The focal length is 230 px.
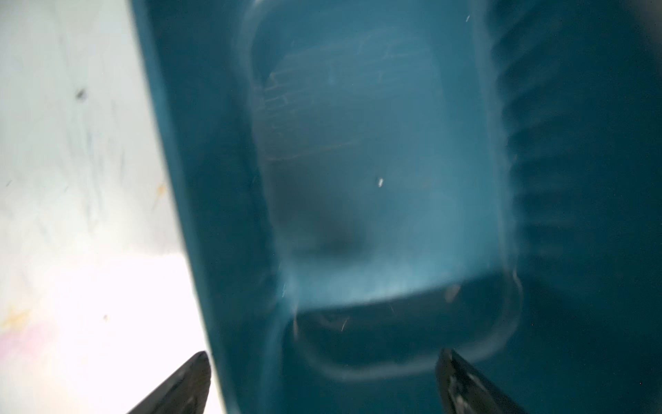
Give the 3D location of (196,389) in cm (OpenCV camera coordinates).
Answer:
(-4.5, 5.5, 8.3)

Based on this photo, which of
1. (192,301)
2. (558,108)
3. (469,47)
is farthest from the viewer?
(192,301)

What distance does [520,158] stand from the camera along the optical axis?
12.4 cm

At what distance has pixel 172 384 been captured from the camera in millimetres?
75

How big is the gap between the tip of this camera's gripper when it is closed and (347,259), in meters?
0.059

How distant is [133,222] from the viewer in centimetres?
14.8

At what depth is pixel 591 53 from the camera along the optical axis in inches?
3.50

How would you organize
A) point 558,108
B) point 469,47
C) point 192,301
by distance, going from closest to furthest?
point 558,108, point 469,47, point 192,301

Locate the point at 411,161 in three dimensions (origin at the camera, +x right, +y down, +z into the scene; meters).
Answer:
(0.052, -0.034, 0.135)

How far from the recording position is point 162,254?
15.0 cm

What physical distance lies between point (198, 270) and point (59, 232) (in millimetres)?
146

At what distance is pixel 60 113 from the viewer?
0.143 metres

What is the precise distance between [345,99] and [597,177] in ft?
0.381

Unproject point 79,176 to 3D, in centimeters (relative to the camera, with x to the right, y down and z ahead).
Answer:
(-15.3, -2.8, 14.6)

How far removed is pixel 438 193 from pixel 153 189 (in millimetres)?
174

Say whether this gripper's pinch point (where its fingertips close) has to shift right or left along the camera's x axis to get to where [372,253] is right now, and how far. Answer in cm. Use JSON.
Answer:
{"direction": "right", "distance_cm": 3.1}

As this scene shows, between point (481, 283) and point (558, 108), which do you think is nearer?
point (558, 108)

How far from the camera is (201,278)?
0.265 ft

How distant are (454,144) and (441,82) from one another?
1.29 inches

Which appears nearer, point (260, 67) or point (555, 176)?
point (555, 176)

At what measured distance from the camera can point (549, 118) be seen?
4.22 inches

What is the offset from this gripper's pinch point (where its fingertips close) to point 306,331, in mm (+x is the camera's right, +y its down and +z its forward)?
(-10, 13, 53)

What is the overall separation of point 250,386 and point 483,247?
0.141m

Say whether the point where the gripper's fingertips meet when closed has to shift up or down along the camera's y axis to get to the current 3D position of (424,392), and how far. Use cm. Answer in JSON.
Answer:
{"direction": "down", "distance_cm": 3.7}

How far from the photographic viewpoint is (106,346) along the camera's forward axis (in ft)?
0.515

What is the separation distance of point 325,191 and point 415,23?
0.324 ft
